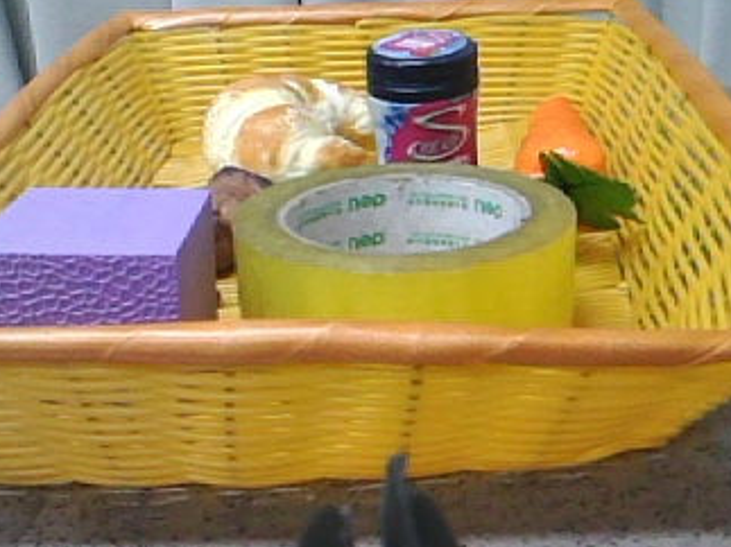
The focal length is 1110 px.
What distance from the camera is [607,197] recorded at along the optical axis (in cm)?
42.5

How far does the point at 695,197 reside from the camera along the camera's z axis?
0.386 m

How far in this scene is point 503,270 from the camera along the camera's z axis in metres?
0.318

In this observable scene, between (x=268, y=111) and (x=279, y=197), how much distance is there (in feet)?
0.465

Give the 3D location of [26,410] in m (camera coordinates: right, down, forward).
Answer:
(-0.089, 0.036, 0.291)

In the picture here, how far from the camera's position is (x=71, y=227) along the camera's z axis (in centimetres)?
32.8

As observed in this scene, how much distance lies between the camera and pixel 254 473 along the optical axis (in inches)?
12.03

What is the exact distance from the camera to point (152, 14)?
0.612m

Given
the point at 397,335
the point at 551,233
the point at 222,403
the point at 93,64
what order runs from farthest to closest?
the point at 93,64, the point at 551,233, the point at 222,403, the point at 397,335

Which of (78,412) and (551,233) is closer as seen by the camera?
(78,412)

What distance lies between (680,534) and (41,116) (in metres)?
0.341

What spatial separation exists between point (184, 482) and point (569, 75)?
0.368 meters

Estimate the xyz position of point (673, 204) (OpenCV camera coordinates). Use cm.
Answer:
(11.2, -2.5, 40.6)

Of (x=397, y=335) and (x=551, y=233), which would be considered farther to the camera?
(x=551, y=233)

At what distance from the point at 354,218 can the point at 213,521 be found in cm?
13.4

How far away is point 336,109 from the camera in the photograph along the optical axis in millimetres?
561

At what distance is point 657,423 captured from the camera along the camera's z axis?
0.971ft

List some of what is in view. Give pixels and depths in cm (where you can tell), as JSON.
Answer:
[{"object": "purple block", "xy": [91, 254], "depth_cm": 31.1}, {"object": "tape", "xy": [406, 245]}, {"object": "dark-lidded jar", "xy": [426, 100], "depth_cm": 45.9}]
